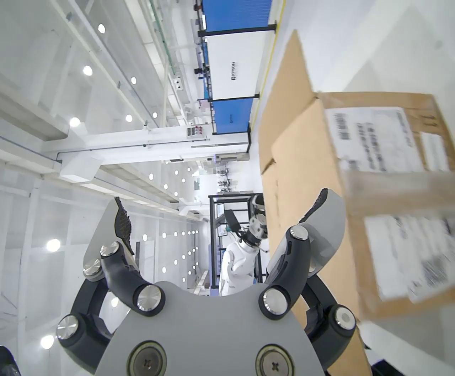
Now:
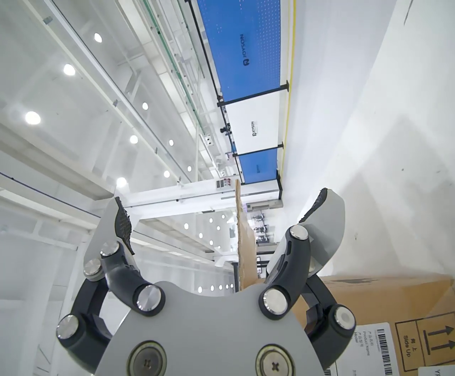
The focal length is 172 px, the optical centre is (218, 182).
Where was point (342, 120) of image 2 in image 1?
[322, 70]
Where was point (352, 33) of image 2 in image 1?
out of view
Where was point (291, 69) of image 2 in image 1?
[282, 7]
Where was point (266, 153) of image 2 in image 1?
[242, 102]
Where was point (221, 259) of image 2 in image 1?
[185, 209]
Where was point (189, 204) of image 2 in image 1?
[157, 151]
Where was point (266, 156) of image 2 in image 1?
[241, 106]
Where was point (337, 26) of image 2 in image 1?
out of view
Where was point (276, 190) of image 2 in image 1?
[245, 143]
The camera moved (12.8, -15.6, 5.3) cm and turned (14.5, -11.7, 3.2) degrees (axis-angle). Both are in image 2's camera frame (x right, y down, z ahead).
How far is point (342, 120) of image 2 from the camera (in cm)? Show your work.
Match in image 1: (322, 70)
Lens distortion: too large to triangulate
Depth ~ 131.8 cm
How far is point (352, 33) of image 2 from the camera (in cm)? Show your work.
Match in image 1: out of view, so can't triangulate
Depth ~ 93.6 cm
